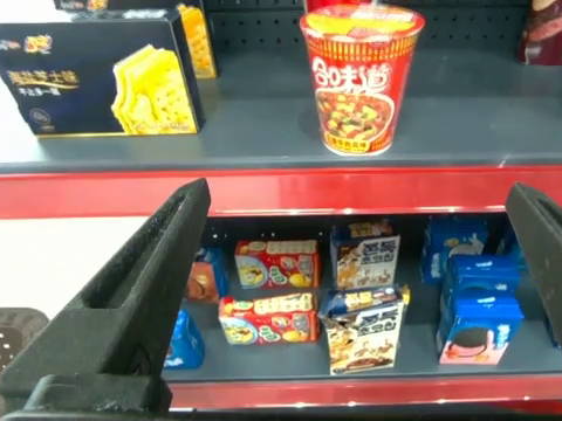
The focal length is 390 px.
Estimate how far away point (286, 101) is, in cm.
39.3
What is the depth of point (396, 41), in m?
0.253
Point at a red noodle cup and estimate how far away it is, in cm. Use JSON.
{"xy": [360, 35], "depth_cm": 25.0}
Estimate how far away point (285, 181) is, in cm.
30.8
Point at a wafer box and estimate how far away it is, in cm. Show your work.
Position in the image: (97, 74)
Opposite edges: (2, 76), (192, 70)
Span in the image = √((192 − 2)² + (76 − 70)²) = 190 px
Actual span ≈ 14.9 cm
Distance from the camera = focal length × actual span ÷ span in the image = 390 × 14.9 ÷ 190 = 30.6 cm
